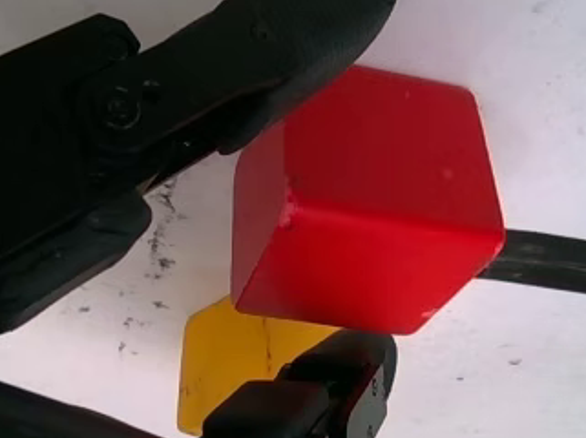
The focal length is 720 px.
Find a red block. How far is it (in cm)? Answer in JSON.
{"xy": [366, 199], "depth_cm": 14.5}
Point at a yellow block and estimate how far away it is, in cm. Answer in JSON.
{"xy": [232, 349], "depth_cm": 25.0}
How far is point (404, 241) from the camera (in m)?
0.148
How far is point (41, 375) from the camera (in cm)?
34.7
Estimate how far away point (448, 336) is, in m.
0.286
